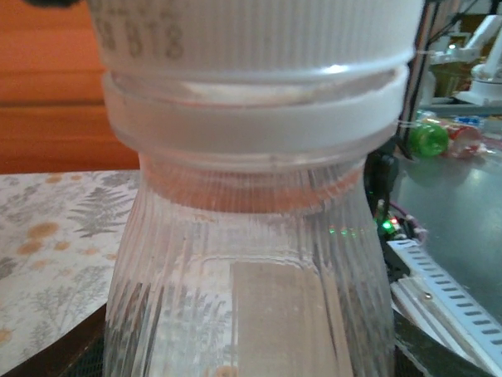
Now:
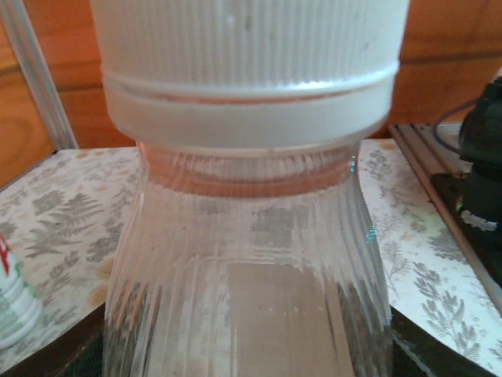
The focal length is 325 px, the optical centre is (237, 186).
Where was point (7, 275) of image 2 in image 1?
out of view
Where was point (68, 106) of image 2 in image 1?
out of view
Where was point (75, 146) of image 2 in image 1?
out of view
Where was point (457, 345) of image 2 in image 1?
hidden
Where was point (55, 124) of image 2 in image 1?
out of view
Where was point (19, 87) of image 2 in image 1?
out of view
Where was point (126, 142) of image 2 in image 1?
out of view
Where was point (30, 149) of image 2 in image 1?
out of view
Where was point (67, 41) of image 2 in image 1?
out of view
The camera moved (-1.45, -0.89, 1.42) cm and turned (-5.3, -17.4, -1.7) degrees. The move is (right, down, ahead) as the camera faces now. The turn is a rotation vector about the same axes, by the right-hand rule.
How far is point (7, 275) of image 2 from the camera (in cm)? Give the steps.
Same point in image 1: out of view, so can't triangulate
Depth by eye ≈ 28.4 cm
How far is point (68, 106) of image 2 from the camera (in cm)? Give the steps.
Same point in image 1: out of view, so can't triangulate
Depth by eye ≈ 74.0 cm
